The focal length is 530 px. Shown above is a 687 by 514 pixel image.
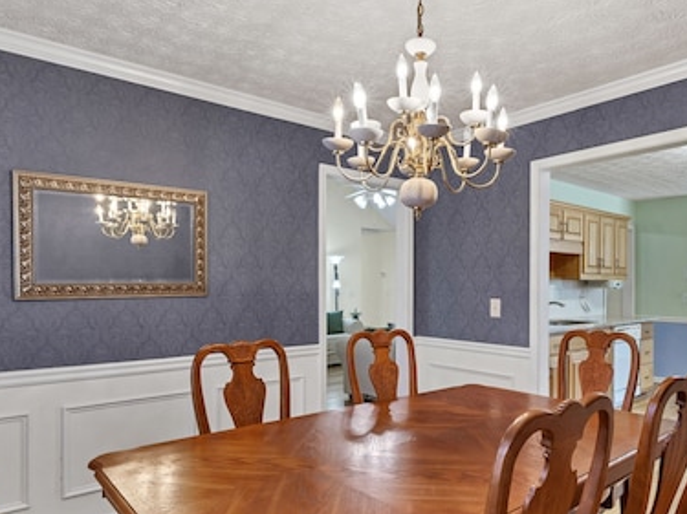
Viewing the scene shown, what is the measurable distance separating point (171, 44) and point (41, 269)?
1247 millimetres

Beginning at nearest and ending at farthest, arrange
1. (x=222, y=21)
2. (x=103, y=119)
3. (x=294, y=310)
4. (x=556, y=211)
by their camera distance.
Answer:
(x=222, y=21) < (x=103, y=119) < (x=294, y=310) < (x=556, y=211)

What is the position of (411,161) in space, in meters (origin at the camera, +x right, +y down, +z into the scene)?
(0.24, -0.32, 1.79)

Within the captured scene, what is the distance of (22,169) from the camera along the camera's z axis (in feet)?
8.73

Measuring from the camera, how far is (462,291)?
3.80 m

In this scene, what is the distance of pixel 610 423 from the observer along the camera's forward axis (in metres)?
0.98

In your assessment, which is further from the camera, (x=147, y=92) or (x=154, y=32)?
(x=147, y=92)

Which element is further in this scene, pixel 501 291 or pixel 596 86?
pixel 501 291

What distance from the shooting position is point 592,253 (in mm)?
5470

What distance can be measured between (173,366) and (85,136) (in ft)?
4.20

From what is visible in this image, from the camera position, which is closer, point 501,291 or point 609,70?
point 609,70

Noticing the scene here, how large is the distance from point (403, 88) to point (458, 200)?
2321 millimetres

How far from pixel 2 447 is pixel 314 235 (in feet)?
6.68

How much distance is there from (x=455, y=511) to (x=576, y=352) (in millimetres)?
3674

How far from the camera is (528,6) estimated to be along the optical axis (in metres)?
2.15

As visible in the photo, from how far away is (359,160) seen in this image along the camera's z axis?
1.79 meters

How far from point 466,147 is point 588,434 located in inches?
42.4

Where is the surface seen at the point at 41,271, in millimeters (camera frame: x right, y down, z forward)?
(-1435, 80, 2671)

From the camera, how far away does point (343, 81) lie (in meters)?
3.00

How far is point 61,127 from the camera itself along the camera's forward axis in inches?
109

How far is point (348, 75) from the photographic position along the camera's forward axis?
2.92m

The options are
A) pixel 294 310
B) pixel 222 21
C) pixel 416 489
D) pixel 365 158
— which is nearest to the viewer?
pixel 416 489

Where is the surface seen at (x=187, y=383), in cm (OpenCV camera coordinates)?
(-87, 73, 305)
